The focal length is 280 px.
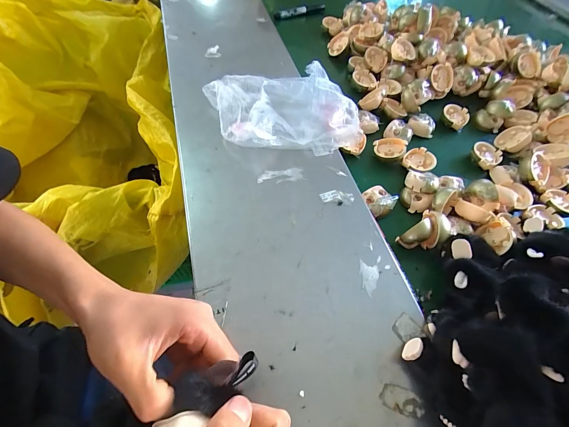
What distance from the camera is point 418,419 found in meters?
0.267

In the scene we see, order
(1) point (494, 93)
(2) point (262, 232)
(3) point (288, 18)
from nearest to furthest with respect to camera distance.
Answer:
1. (2) point (262, 232)
2. (1) point (494, 93)
3. (3) point (288, 18)

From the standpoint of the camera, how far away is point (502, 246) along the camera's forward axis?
1.215 feet

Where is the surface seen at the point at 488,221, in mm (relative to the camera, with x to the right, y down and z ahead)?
(275, 11, 385)

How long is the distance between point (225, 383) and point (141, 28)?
3.384 feet

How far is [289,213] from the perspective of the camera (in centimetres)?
37.3

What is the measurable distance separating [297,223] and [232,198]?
9.7 cm

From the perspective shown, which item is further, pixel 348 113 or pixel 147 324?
pixel 348 113

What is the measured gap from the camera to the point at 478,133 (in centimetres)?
52.7

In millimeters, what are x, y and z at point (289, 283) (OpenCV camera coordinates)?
(5, 81, 327)

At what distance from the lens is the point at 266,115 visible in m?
0.415

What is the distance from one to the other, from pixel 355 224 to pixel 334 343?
0.149m

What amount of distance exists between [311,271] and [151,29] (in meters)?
0.931

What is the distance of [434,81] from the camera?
54.1 centimetres

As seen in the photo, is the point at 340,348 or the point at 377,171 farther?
the point at 377,171

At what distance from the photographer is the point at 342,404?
0.878 ft

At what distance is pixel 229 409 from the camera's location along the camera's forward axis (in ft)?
0.590

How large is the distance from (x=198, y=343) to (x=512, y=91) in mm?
692

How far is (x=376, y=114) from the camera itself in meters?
0.521

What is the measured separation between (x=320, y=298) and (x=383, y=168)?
265 mm

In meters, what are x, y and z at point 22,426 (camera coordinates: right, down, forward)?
(-0.246, 0.199, 0.266)

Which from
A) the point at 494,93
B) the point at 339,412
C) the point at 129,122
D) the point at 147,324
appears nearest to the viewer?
the point at 147,324

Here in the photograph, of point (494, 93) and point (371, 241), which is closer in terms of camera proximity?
point (371, 241)
